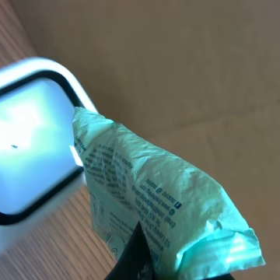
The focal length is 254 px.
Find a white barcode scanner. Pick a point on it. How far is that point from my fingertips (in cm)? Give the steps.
Where the fingertips would meet: pixel (177, 231), depth ≈ 9.5 cm
White barcode scanner: pixel (1, 156), depth ≈ 14.5 cm
Forward = object depth − fingertip depth = 14.5 − 9.5 = 5.0 cm
Right of the fingertips ≈ -10.2 cm
Down from the fingertips ≈ -2.5 cm
Distance = √(forward² + right² + down²) = √(5.0² + (-10.2)² + (-2.5)²) = 11.6 cm
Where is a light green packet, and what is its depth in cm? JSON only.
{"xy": [157, 194], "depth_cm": 7.9}
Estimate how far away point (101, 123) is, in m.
0.119
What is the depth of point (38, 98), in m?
0.160
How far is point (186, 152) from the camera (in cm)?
24.7
